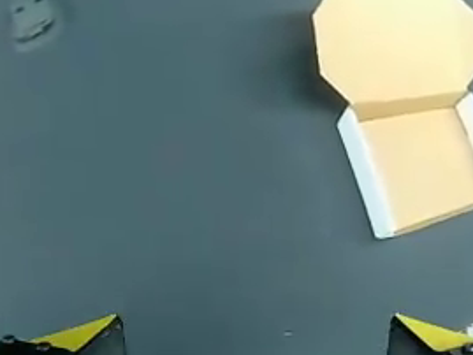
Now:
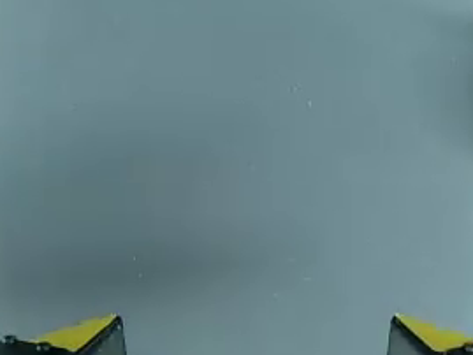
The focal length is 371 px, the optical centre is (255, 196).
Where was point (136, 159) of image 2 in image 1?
[44, 153]
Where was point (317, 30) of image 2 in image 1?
[149, 56]
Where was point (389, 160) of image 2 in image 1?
[204, 125]
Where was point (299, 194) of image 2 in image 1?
[141, 156]
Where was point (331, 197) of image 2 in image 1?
[163, 155]
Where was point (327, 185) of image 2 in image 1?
[160, 148]
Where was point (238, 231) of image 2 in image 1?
[104, 185]
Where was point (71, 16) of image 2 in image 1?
[5, 79]
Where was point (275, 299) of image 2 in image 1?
[133, 227]
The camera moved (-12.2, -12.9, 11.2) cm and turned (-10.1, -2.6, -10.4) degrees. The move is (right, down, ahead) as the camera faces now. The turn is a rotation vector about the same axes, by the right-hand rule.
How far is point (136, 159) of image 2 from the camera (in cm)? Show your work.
Match in image 1: (44, 153)
Lens distortion: too large to triangulate
Depth ≈ 25.3 cm
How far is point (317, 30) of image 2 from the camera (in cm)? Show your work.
Match in image 1: (149, 56)
Lens distortion: too large to triangulate
Depth ≈ 27.3 cm
